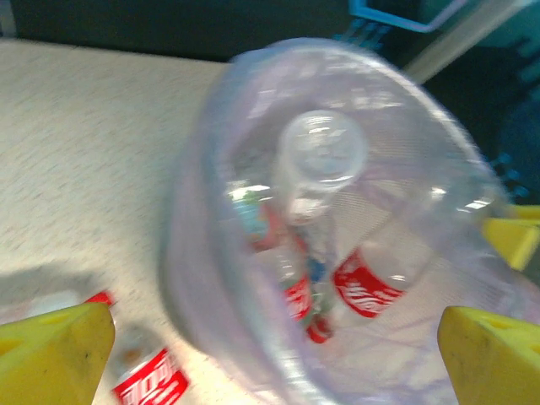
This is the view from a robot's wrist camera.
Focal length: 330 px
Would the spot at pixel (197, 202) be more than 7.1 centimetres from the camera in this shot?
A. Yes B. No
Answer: A
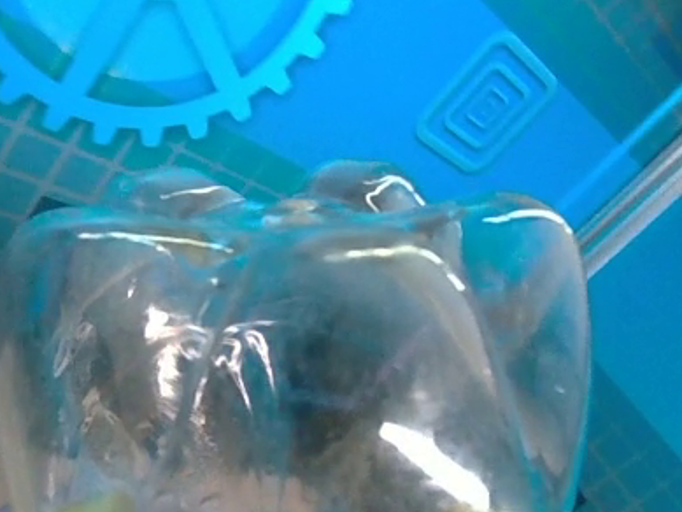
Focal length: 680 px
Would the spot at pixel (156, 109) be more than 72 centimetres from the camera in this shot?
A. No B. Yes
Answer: A
